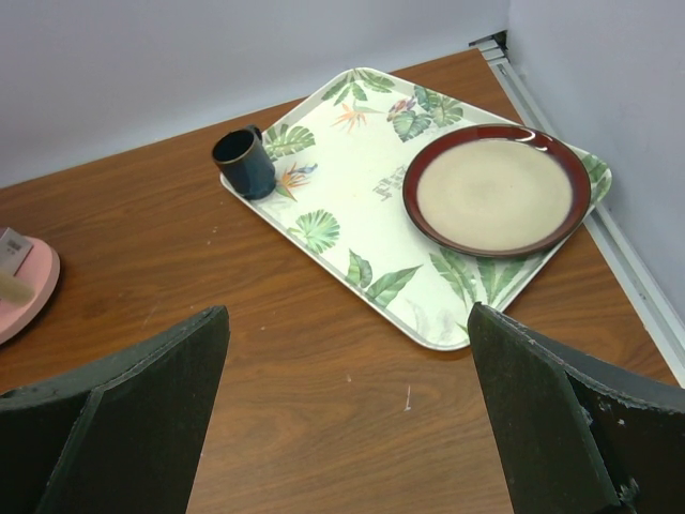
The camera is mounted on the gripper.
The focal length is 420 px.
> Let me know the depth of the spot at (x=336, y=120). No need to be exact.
About 64 centimetres
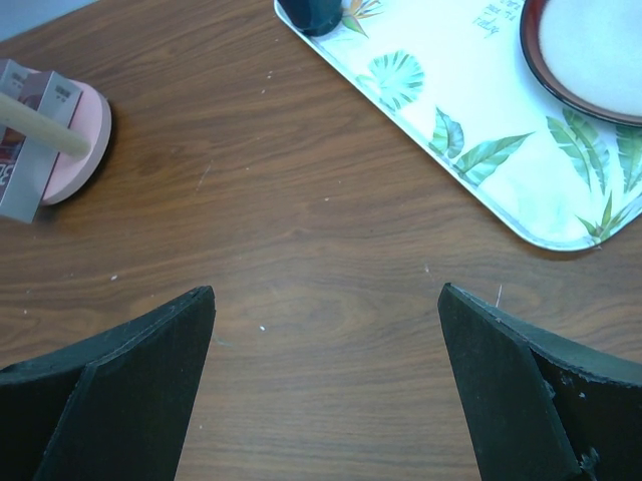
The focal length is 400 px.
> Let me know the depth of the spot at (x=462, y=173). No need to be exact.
About 34 centimetres
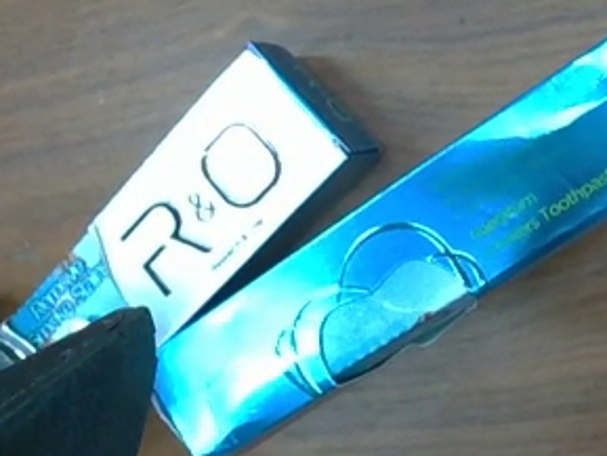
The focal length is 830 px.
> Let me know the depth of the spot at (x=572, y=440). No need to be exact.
About 26 centimetres
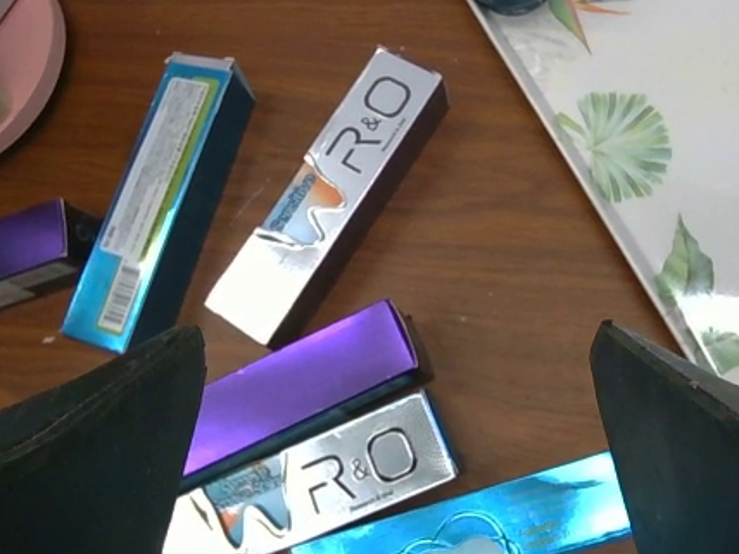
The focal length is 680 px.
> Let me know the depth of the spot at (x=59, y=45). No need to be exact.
About 49 centimetres
